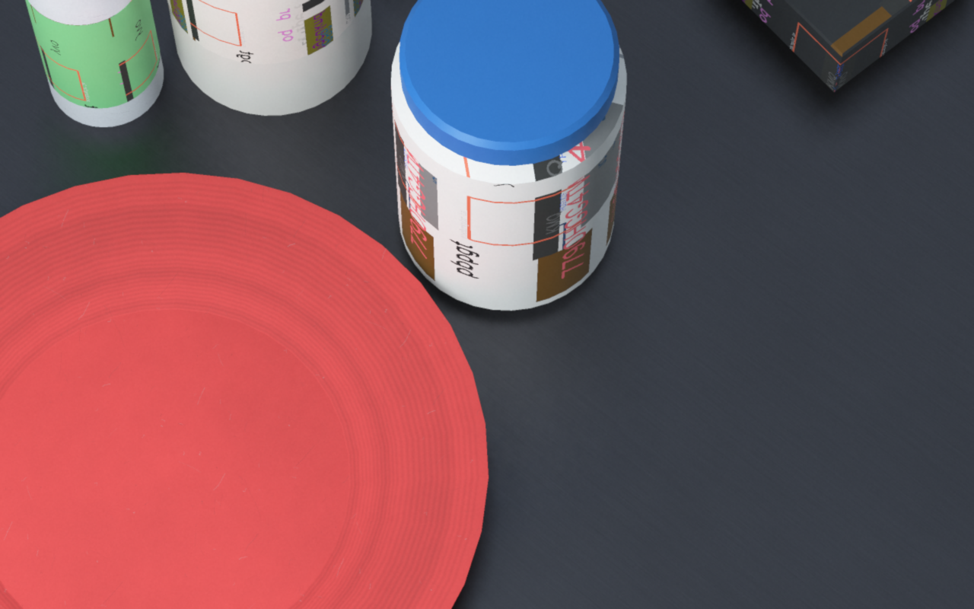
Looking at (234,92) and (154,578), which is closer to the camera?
(154,578)

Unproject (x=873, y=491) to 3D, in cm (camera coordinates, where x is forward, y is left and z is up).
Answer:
(104.1, -13.9, -6.7)

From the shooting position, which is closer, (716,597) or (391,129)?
(716,597)

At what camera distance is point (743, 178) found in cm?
109.3

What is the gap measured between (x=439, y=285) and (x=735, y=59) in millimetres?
151

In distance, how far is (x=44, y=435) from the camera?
104.5 centimetres

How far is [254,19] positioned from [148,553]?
193 millimetres

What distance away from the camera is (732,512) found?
1037mm

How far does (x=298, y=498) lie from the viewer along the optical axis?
103.5cm

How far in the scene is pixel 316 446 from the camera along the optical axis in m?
1.043

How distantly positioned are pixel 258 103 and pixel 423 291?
0.340 ft

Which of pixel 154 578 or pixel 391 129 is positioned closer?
pixel 154 578

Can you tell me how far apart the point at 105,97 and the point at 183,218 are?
0.055 m

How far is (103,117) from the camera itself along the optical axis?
1094 mm

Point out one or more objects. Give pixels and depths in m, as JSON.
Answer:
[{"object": "jar", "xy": [507, 145], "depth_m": 0.955}]

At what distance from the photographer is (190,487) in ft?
3.400

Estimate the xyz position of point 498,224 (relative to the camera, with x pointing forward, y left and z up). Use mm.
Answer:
(999, -4, 28)

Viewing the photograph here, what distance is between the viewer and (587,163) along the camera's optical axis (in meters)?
0.978
